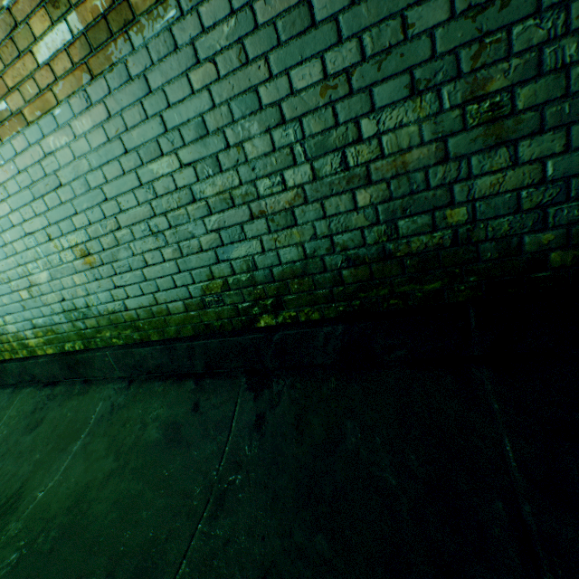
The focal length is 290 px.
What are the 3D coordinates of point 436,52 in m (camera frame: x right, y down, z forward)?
(0.55, -0.88, 1.08)

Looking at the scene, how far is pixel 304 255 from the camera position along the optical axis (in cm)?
156

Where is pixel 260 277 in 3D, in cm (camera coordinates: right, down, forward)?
(-17, -7, 170)

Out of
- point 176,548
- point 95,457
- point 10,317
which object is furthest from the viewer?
point 10,317

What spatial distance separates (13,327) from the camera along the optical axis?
2.81 m

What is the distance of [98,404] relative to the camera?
2.20m

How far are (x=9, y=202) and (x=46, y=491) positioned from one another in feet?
6.56

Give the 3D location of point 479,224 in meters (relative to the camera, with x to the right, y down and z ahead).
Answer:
(0.82, -0.28, 1.25)

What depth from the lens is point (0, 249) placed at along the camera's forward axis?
239cm

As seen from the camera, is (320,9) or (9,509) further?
(9,509)

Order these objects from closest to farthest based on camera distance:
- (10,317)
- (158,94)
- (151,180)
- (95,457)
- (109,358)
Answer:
(158,94), (151,180), (95,457), (109,358), (10,317)

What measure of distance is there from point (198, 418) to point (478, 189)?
187cm

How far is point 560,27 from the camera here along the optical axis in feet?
3.14

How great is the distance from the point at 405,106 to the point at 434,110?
11cm

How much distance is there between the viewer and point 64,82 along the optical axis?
1.59m

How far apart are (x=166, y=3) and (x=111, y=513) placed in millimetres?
2478

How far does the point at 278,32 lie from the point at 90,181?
55.2 inches

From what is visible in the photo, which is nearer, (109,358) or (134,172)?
(134,172)

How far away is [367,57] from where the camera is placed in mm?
1146

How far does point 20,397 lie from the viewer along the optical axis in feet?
8.92

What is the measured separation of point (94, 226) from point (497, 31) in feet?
7.55

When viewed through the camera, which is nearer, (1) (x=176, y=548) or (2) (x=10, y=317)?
(1) (x=176, y=548)

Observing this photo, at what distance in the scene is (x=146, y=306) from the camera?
6.91 feet
